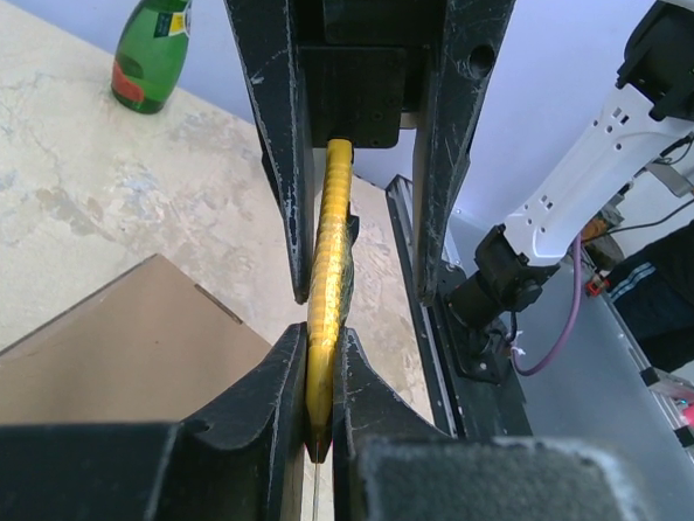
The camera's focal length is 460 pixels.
Out of pixel x=6, y=359 and pixel x=612, y=248, which one is the farther away?
Answer: I think pixel x=612, y=248.
Let me know the depth of the slim yellow cutter seen at x=331, y=256.
Answer: 14.5cm or so.
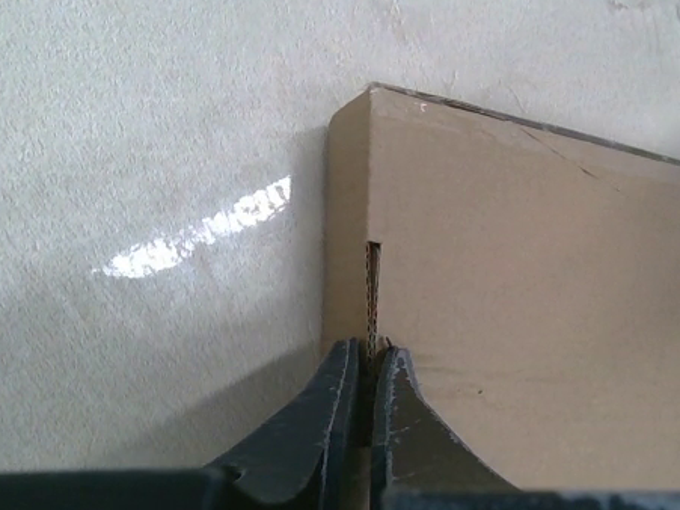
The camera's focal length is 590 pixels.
Out of pixel x=594, y=70 and pixel x=198, y=115, which one is the farther away?
Answer: I think pixel x=594, y=70.
Let me know the depth of pixel x=219, y=17.
Answer: 17.2cm or so.
